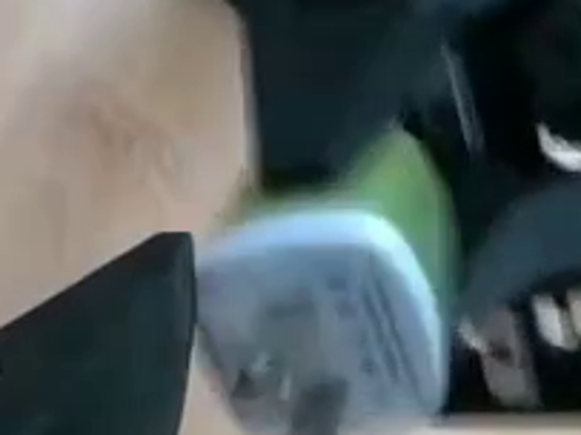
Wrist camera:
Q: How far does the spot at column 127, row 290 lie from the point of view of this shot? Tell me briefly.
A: Estimated at 9.0 centimetres.
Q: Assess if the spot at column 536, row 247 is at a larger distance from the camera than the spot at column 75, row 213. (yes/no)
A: No.
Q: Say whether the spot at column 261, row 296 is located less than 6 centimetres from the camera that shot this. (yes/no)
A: No.
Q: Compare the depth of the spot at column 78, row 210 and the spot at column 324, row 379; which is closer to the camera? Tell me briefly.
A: The spot at column 324, row 379 is nearer.
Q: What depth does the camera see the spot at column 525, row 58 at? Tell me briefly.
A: About 18.9 centimetres.
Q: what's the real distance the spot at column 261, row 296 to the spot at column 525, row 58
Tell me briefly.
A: Close to 9.9 centimetres.
